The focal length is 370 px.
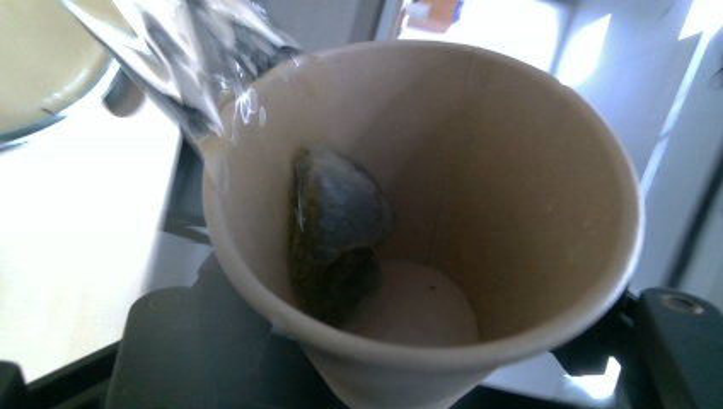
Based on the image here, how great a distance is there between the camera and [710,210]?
1662mm

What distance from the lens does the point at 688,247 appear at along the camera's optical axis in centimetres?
169.6

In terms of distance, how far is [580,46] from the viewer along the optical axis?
6.030ft

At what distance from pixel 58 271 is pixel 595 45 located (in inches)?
88.65

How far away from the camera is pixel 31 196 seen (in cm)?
22.1

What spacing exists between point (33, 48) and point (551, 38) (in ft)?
6.99

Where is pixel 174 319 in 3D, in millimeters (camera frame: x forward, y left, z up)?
(61, 31, -19)

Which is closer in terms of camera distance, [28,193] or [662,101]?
[28,193]

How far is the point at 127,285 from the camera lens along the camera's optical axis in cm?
33.1

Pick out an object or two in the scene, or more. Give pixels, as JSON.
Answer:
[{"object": "wet tea bag", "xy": [338, 230]}]

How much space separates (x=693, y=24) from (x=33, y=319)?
249.0 centimetres

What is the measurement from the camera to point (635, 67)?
1790 millimetres

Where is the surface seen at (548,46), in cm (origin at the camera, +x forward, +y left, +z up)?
(184.7, -94.0, 78.9)

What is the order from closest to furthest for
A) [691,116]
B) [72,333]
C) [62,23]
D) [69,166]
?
[62,23], [69,166], [72,333], [691,116]

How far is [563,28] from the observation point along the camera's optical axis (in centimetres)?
181.9

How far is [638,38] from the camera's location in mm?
1786

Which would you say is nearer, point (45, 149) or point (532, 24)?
point (45, 149)

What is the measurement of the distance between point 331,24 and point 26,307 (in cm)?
145.6
